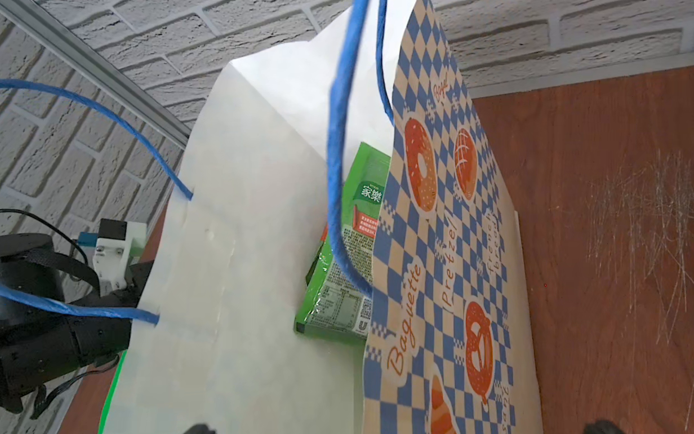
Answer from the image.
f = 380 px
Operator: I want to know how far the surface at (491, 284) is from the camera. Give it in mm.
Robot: 250mm
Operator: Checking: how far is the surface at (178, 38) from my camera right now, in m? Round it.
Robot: 0.68m
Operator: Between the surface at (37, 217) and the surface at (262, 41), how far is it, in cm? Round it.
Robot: 45cm
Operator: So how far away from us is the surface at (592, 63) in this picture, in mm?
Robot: 450mm
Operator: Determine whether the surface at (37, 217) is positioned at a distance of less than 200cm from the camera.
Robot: yes
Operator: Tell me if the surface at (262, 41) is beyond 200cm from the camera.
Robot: no
